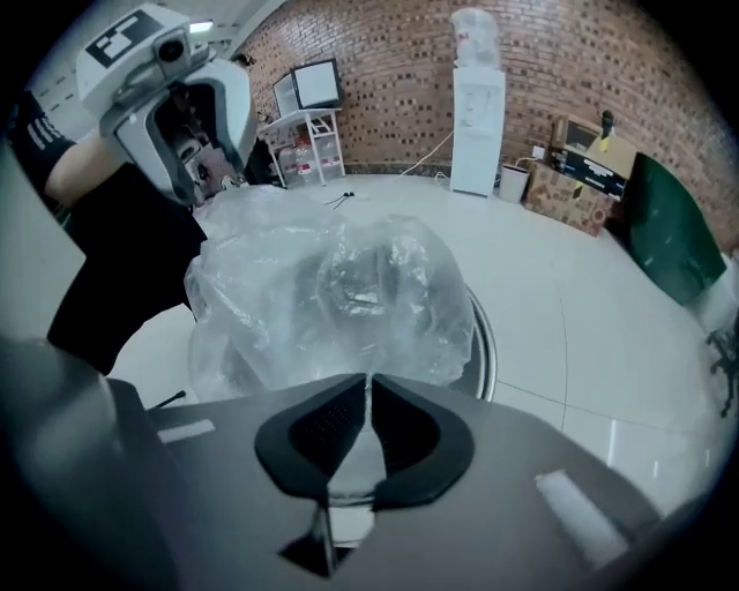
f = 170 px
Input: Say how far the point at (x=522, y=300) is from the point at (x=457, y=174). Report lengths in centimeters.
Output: 101
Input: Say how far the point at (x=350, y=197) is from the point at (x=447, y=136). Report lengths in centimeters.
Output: 102
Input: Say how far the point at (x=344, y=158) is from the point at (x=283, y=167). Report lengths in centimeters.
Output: 89
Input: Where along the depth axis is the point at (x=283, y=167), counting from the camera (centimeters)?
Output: 192
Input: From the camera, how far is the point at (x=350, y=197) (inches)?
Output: 47
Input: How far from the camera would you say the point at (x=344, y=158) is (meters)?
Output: 1.73
